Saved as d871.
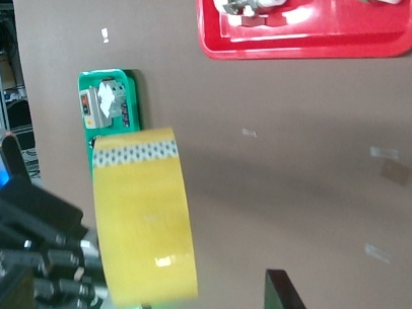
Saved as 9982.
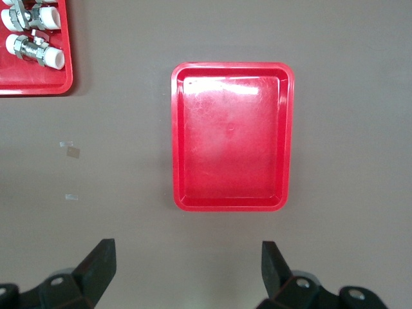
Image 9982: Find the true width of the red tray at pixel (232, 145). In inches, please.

10.5 in.

